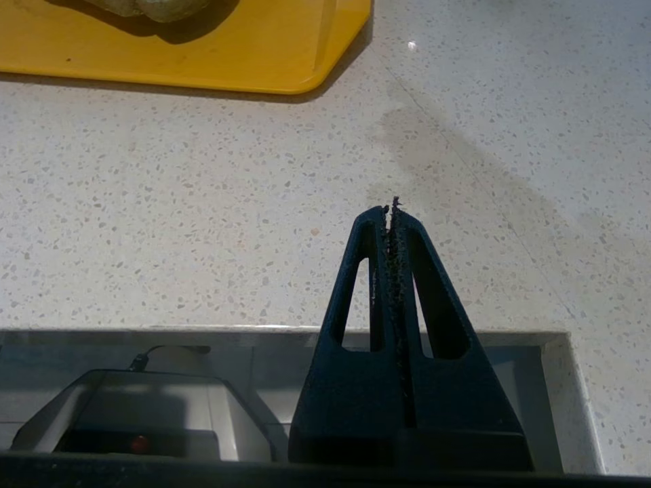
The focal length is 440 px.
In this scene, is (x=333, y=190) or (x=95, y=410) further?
(x=95, y=410)

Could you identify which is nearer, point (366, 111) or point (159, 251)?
point (159, 251)

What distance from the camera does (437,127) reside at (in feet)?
1.000

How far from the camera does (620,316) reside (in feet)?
0.812

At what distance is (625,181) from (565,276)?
0.092m

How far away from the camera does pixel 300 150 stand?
0.294 metres

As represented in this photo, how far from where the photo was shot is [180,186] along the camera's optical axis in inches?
11.10

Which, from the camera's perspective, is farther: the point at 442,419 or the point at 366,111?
the point at 366,111

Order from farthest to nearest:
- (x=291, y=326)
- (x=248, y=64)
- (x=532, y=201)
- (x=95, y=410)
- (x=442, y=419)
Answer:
(x=95, y=410) → (x=248, y=64) → (x=532, y=201) → (x=291, y=326) → (x=442, y=419)

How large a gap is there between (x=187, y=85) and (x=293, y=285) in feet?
0.541

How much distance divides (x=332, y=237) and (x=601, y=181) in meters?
0.189

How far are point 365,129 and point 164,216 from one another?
14.4cm

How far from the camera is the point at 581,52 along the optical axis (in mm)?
339

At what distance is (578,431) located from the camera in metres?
0.227

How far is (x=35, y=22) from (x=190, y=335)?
27.9cm

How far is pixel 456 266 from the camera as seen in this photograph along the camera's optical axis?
0.261 metres

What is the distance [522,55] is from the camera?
33.5 centimetres

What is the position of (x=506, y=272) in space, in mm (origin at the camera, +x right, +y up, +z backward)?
(110, -17, -260)

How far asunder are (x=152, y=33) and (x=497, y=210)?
0.286 metres

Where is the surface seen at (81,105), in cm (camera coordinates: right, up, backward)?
(-16.8, 9.6, -30.9)

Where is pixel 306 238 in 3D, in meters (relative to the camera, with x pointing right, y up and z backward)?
(-0.012, 0.004, -0.268)

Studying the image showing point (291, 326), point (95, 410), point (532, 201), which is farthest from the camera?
point (95, 410)

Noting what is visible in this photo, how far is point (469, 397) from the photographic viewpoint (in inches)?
2.92
